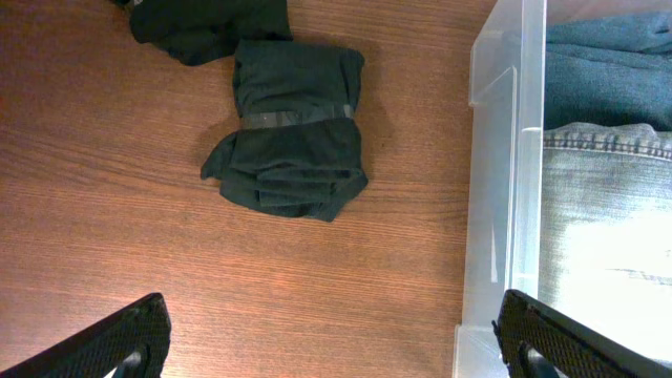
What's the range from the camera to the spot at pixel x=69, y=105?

33.2 cm

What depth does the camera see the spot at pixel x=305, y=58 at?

29.6 cm

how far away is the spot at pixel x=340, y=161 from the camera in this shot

27.8 cm

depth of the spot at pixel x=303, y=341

30.9 cm

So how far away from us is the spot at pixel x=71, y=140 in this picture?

32.8 cm

